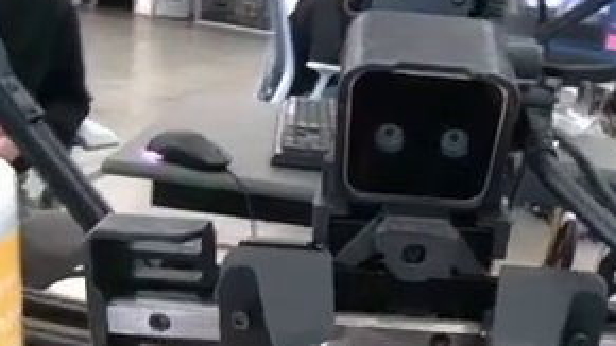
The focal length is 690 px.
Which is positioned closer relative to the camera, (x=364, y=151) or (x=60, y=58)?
(x=364, y=151)

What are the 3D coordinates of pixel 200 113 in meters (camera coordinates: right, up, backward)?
(-0.181, 0.099, -1.233)

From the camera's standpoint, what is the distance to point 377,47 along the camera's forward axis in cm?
18.8

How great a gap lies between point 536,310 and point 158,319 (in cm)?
10.5

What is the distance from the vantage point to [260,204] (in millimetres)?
912

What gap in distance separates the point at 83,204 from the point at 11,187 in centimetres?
18.5

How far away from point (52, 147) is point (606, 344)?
1.495 feet

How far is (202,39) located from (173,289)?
17.743 ft

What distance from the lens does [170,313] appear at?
0.19 meters

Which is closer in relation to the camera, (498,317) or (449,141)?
(498,317)

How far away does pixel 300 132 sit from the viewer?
108.8cm

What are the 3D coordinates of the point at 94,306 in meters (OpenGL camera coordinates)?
(-0.060, -0.038, -0.198)

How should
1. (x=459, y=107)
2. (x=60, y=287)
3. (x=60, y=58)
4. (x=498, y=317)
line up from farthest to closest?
(x=60, y=58), (x=60, y=287), (x=459, y=107), (x=498, y=317)

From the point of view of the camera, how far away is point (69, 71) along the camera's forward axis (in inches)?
58.14

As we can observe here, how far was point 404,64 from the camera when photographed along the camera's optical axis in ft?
0.60

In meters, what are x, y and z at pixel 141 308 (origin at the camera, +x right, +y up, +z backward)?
(-0.046, -0.038, -0.195)

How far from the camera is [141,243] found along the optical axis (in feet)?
0.64

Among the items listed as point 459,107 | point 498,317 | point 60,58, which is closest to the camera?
point 498,317

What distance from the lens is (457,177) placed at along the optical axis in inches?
7.84

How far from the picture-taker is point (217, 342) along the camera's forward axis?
0.20m

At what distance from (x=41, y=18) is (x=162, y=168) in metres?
0.63

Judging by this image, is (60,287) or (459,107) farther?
(60,287)
